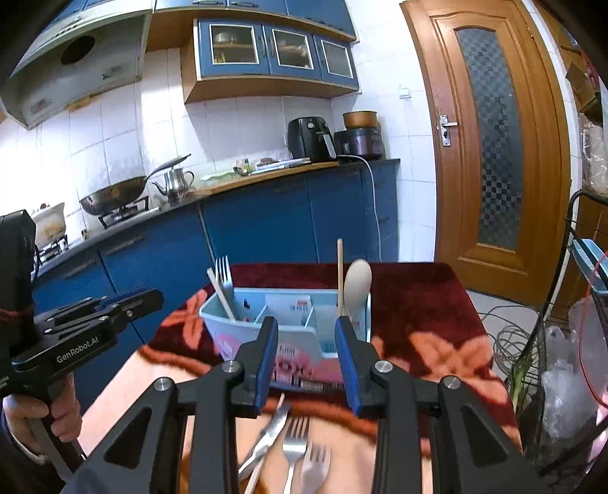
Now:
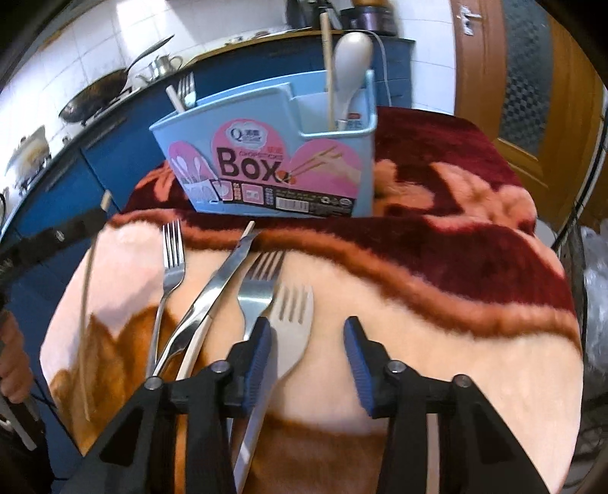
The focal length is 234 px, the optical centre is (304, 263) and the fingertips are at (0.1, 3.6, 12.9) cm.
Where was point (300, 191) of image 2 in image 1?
[318, 381]
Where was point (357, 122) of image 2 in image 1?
[356, 327]
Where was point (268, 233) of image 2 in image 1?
[296, 405]
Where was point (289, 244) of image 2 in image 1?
[311, 413]
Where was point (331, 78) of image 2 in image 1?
[341, 298]
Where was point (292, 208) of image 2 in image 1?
[311, 388]
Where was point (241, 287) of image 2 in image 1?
[284, 442]
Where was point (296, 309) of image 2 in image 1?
[320, 455]
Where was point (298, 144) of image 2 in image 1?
[321, 360]
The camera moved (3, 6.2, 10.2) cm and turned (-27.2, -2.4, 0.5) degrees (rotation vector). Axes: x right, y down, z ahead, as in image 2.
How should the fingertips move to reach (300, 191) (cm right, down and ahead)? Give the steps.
Same point in image 1: (318, 381)
Lens distortion: too large to triangulate
Depth ~ 16.9 cm
Right of the camera ~ -0.3 cm
Down from the camera ~ -5.4 cm
Offset = (right, down, depth) - fingertips = (-0.3, -5.4, 16.9) - (0.1, 3.6, 12.9) = (-0.4, -9.0, 4.0) cm
Between the fingers? no
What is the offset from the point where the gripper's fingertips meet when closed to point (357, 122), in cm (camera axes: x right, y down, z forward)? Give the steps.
Same point in image 1: (356, 327)
Lens distortion: too large to triangulate
Depth ~ 16.1 cm
Right of the camera ~ 4.2 cm
Down from the camera ~ -11.5 cm
Offset = (right, down, depth) - fingertips = (4.2, -11.5, 16.1) - (0.1, 3.6, 12.9) = (4.1, -15.1, 3.2) cm
Between the fingers? no
